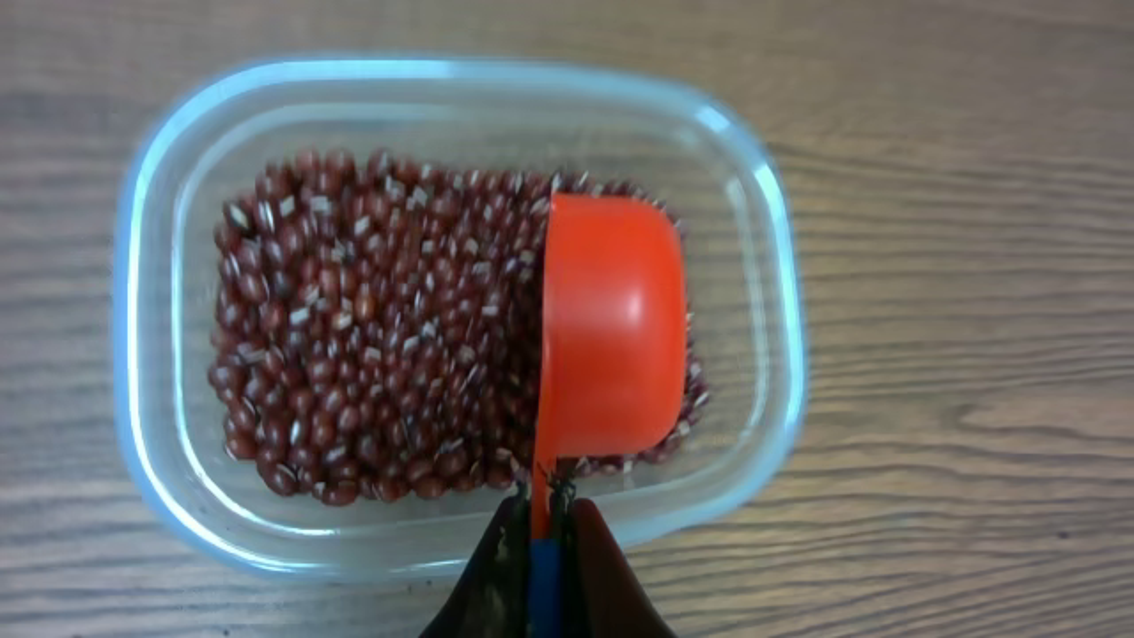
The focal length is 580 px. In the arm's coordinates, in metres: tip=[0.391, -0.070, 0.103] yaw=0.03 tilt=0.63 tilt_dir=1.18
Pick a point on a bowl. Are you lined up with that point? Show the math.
Bowl: at (498, 114)
Where the gripper would land if it went straight down: (494, 477)
Error right in the image ≈ 0.006 m
Error up in the image ≈ 0.126 m
Image right, in the arm's axes = (cos(yaw), sin(yaw)) = (cos(0.03), sin(0.03)) = (1.000, 0.030)
Image up, in the arm's axes = (-sin(yaw), cos(yaw)) = (-0.030, 1.000)
Move = error right × image right + error up × image up = 0.006 × (1.000, 0.030) + 0.126 × (-0.030, 1.000) = (0.002, 0.126) m
Target = tip + move = (0.391, -0.070) + (0.002, 0.126) = (0.393, 0.056) m
Length of the move = √(0.002² + 0.126²) = 0.126 m
Lined up (within 0.02 m)? 0.126 ≥ 0.02, so no
